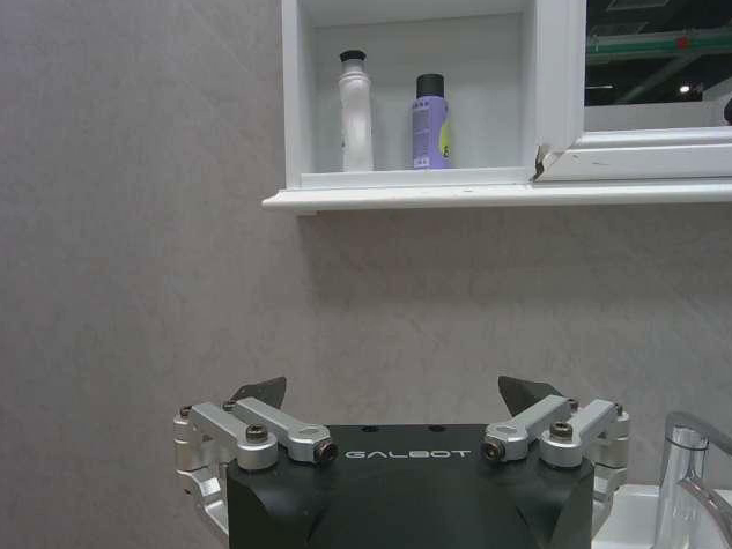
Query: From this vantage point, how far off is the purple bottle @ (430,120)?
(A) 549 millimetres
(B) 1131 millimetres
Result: (A) 549 millimetres
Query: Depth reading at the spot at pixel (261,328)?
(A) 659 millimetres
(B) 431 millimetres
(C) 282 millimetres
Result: (A) 659 millimetres
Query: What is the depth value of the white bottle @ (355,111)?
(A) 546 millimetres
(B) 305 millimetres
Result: (A) 546 millimetres
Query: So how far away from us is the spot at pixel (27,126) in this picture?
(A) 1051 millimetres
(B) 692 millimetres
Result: (B) 692 millimetres
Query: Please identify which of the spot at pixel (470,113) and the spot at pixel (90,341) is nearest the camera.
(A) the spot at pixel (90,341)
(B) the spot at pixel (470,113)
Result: (B) the spot at pixel (470,113)
